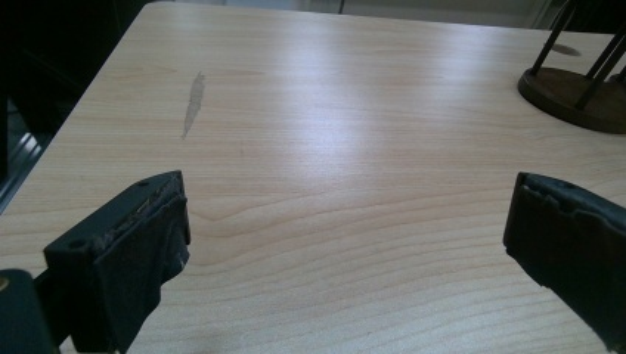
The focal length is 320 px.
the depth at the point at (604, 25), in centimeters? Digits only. 127.2
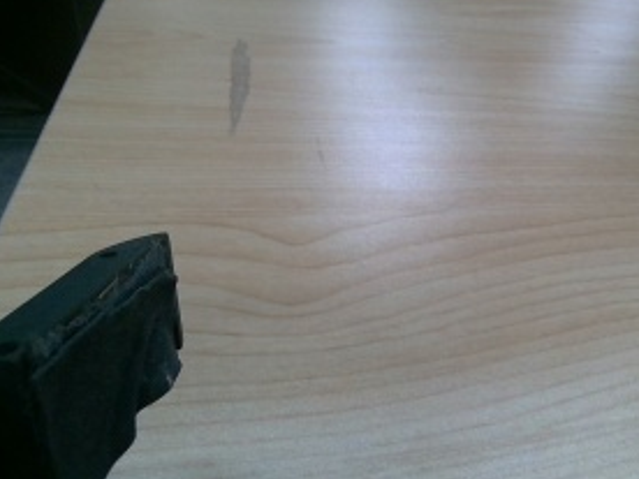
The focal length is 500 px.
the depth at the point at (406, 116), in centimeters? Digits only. 23.4
